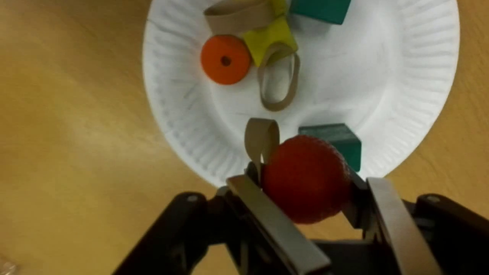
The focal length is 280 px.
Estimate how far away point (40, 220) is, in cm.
28.5
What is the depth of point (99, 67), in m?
0.225
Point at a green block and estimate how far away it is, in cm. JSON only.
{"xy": [331, 14], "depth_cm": 18.6}
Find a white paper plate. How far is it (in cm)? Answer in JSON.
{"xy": [379, 60], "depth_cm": 21.7}
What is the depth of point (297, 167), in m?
0.125
